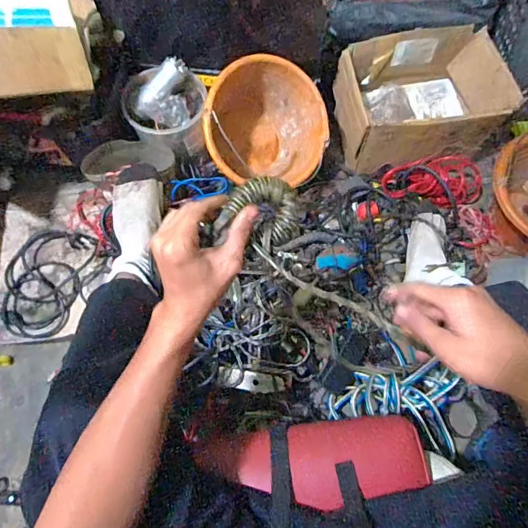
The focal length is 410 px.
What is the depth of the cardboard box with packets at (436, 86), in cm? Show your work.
Edge pixels: (334, 112), (516, 80)
True span ~ 38.9 cm
Apparent span = sqrt((516 - 334)**2 + (112 - 80)**2) = 185 px
Distance = focal length * true span / apparent span = 410 * 38.9 / 185 = 86.2 cm
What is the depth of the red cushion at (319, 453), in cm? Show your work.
Edge pixels: (201, 464), (417, 431)
True span ~ 30.2 cm
Apparent span = sqrt((417 - 201)**2 + (464 - 431)**2) = 219 px
Distance = focal length * true span / apparent span = 410 * 30.2 / 219 = 56.5 cm
